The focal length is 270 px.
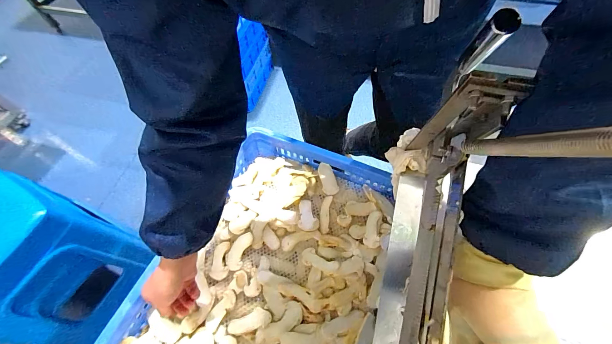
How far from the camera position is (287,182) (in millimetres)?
596

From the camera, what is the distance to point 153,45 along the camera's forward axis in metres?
0.236

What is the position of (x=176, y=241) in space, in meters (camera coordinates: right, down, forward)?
(-0.168, 0.090, 0.354)

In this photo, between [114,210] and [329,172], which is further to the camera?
[114,210]

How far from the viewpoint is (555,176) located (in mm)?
203

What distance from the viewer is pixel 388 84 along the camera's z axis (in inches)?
20.87

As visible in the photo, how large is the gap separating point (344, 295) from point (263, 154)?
35.1 centimetres

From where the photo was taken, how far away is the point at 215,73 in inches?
11.63

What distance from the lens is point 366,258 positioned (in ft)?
1.694

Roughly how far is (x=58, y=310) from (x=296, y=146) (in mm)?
685

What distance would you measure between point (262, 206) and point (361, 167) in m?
0.224

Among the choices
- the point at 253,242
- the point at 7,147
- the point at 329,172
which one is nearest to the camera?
the point at 253,242

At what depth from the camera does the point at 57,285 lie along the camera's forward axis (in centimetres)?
63.0

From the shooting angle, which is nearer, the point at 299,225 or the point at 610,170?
the point at 610,170

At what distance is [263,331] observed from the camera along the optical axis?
0.458m

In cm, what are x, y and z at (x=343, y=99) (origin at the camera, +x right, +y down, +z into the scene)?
(8.2, -15.7, 59.0)

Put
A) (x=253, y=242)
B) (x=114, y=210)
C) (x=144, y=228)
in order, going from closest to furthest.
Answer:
(x=144, y=228), (x=253, y=242), (x=114, y=210)

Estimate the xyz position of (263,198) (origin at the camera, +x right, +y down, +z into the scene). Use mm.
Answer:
(-92, 56, 581)

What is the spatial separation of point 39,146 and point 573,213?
2.086 metres

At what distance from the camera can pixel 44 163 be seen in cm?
137.2

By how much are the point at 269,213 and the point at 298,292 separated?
16.1 cm

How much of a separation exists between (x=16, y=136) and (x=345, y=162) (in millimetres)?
1990
